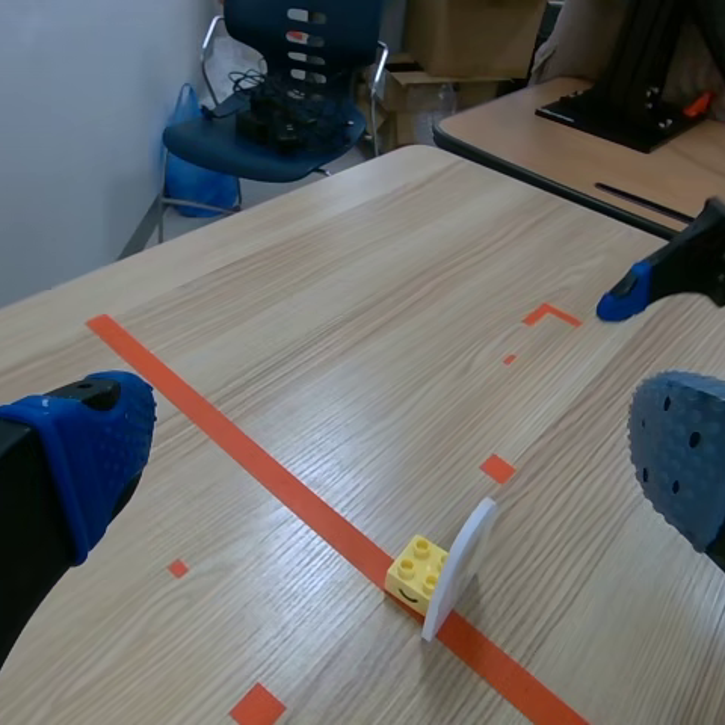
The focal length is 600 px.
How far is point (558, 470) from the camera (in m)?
0.412
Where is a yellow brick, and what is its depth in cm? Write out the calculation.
Position in the image: (413, 573)
Endpoints: (402, 600), (431, 542)
Apparent span = √((431 − 402)² + (600 − 542)²) = 65 px
True span ≈ 3.5 cm
Depth = focal length × true span ÷ apparent span = 600 × 3.5 ÷ 65 = 32.3 cm
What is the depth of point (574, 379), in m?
0.482
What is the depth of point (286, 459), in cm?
40.1
